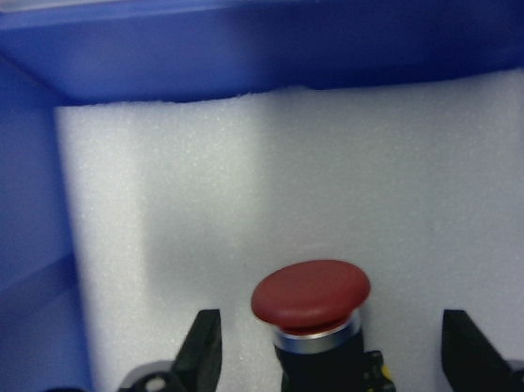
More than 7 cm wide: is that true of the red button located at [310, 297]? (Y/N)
N
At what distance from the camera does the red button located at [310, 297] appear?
0.129 m
